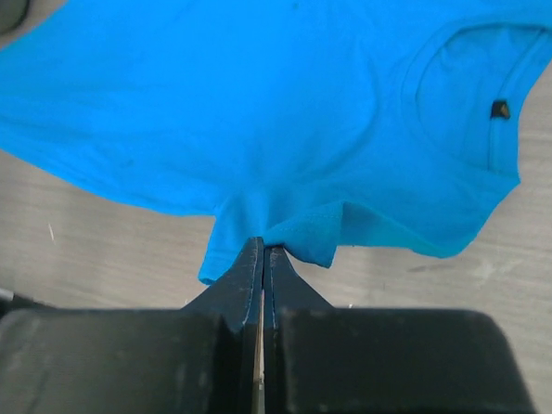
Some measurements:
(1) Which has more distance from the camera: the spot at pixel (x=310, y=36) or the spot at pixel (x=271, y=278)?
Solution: Of the spot at pixel (x=271, y=278) and the spot at pixel (x=310, y=36), the camera is farther from the spot at pixel (x=310, y=36).
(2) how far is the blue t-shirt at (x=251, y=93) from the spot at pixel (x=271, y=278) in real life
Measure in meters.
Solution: The segment joining the spot at pixel (x=271, y=278) and the blue t-shirt at (x=251, y=93) has a length of 0.359 m.
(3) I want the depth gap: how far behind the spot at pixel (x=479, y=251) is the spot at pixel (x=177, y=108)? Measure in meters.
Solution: The depth of the spot at pixel (x=177, y=108) exceeds that of the spot at pixel (x=479, y=251) by 0.115 m.
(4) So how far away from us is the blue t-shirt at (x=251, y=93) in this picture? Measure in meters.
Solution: The distance from the camera to the blue t-shirt at (x=251, y=93) is 0.423 m.
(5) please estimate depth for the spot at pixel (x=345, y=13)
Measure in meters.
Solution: Measured from the camera, the spot at pixel (x=345, y=13) is 0.395 m away.
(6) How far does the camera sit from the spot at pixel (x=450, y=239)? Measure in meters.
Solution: Along the camera's viewing axis, the spot at pixel (x=450, y=239) is 0.339 m out.
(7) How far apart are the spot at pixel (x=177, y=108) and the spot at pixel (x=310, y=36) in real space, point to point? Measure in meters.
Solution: Between the spot at pixel (x=177, y=108) and the spot at pixel (x=310, y=36), the distance is 0.182 m.
